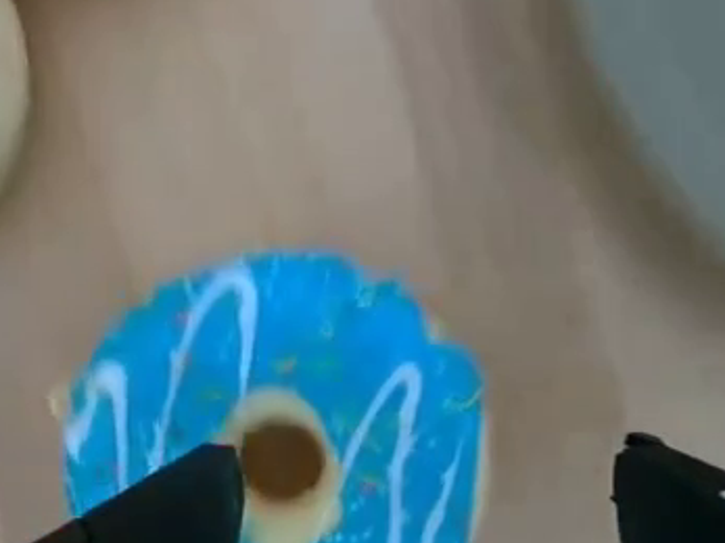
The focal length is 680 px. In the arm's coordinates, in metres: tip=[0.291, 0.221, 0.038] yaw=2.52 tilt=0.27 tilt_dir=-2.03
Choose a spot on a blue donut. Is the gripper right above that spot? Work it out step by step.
Blue donut: pixel (272, 456)
Spot straight below the gripper: (424, 442)
Error right in the picture ≈ -0.026 m
Error up in the picture ≈ -0.003 m
Picture right, in the arm's axes = (cos(yaw), sin(yaw)) = (cos(2.52), sin(2.52)) = (-0.813, 0.582)
Picture up, in the arm's axes = (-sin(yaw), cos(yaw)) = (-0.582, -0.813)
Move = error right × picture right + error up × picture up = -0.026 × (-0.813, 0.582) + (-0.003) × (-0.582, -0.813) = (0.023, -0.013) m
Goal = tip + move = (0.291, 0.221) + (0.023, -0.013) = (0.314, 0.208) m
Length of the move = √(0.023² + (-0.013)²) = 0.026 m
Lined up (within 0.02 m)? 0.026 ≥ 0.02, so no
